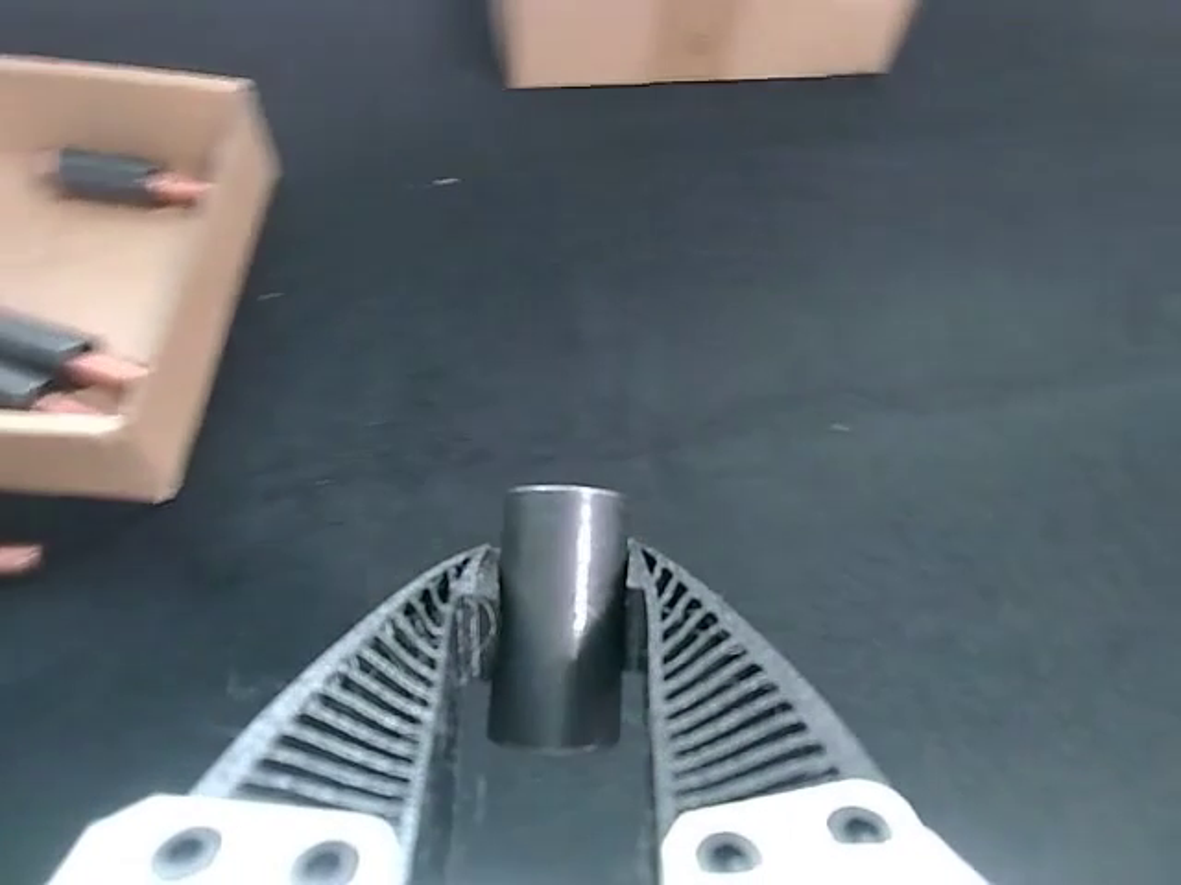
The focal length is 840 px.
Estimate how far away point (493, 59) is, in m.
0.41
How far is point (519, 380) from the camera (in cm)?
30.6
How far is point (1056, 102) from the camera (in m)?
0.41
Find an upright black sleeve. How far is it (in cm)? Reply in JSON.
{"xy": [561, 638], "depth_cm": 12.2}
